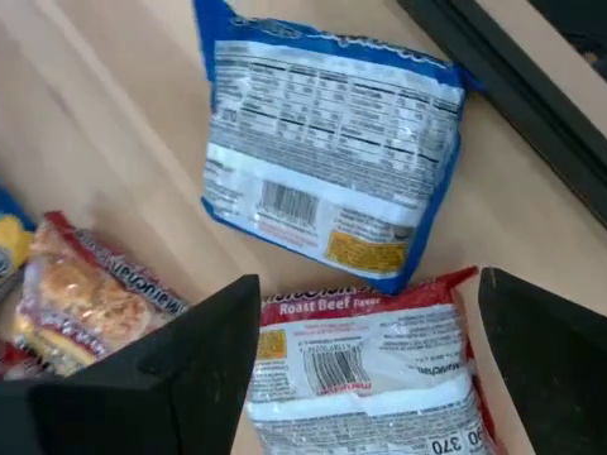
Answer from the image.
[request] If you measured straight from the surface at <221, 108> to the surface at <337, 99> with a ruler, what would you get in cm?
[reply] 6.2
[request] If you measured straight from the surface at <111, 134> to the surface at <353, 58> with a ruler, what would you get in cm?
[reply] 17.4
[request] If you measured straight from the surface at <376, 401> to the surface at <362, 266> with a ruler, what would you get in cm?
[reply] 6.3
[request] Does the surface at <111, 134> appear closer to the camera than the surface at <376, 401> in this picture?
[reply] No.
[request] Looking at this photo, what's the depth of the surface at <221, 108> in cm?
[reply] 20.8
